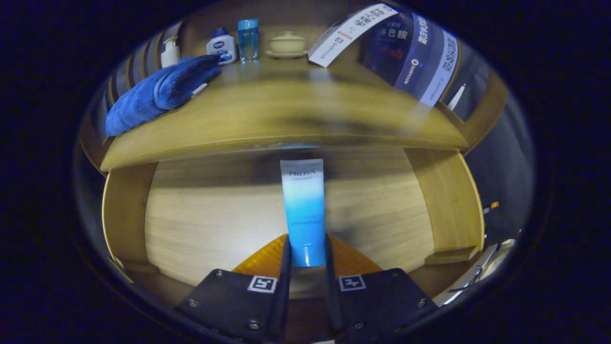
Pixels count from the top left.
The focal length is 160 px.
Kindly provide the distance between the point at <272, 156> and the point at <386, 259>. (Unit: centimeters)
24.1
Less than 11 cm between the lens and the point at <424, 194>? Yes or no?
no
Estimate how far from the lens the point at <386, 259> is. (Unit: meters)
0.170
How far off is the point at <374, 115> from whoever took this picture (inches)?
4.9
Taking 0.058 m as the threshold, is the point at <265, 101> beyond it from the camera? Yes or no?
yes
